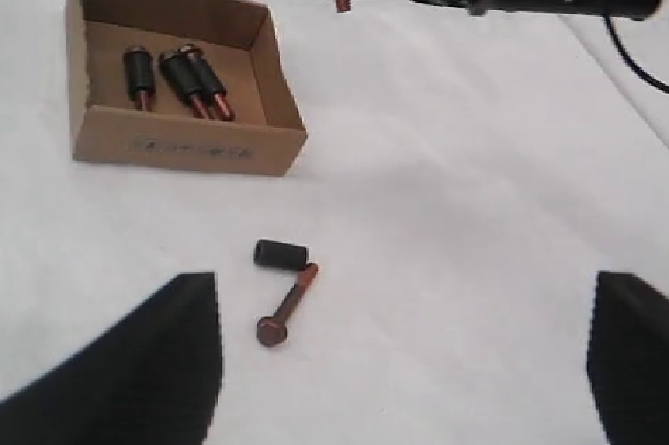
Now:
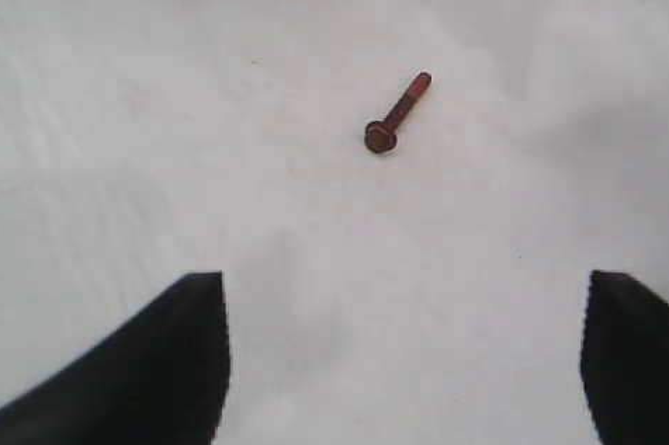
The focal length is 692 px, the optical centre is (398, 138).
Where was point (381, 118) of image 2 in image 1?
[272, 313]
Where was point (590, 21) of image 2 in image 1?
[476, 231]
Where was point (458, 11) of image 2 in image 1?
[359, 214]
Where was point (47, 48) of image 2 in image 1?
out of view
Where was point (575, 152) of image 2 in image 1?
[452, 355]
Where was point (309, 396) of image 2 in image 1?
out of view
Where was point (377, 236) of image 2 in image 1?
[255, 432]
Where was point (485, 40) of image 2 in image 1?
[380, 242]
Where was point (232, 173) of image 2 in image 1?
hidden
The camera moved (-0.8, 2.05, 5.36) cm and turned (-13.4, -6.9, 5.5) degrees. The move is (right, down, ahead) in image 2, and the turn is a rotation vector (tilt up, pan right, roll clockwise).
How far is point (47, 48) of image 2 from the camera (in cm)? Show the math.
Same point in image 1: out of view, so can't triangulate
Estimated depth ≈ 36.3 cm
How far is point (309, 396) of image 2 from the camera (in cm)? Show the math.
Same point in image 1: out of view, so can't triangulate
Estimated depth ≈ 31.7 cm
